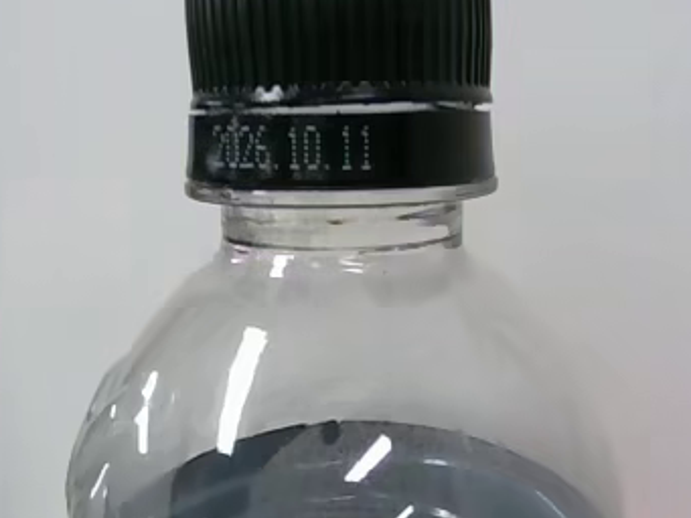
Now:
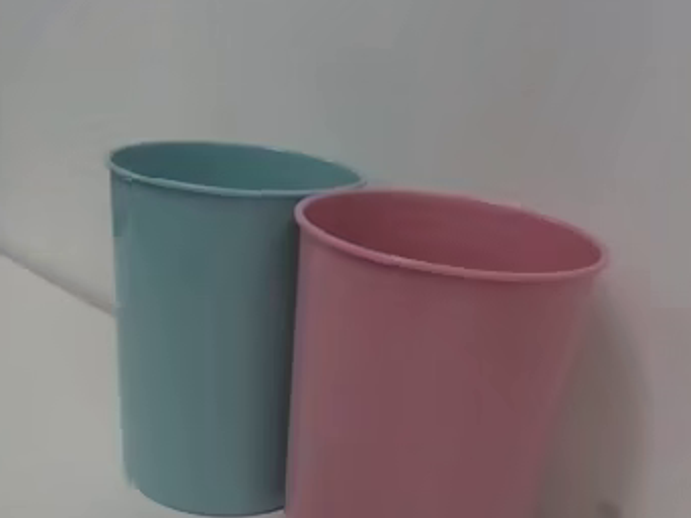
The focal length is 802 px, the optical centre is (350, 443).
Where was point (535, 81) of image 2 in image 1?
[597, 431]
